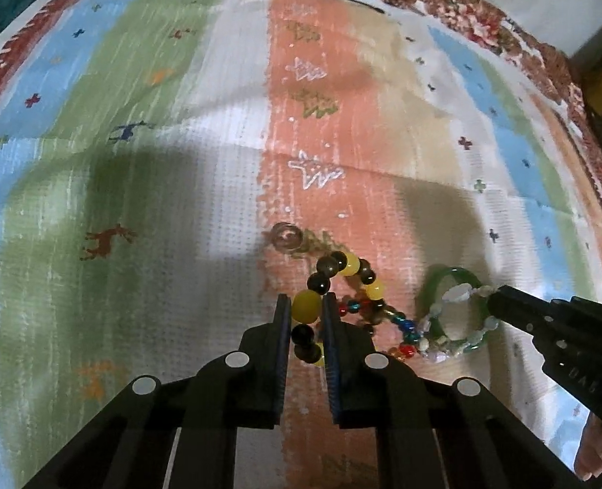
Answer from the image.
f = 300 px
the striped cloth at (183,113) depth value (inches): 8
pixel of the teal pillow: can't see any teal pillow
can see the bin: no
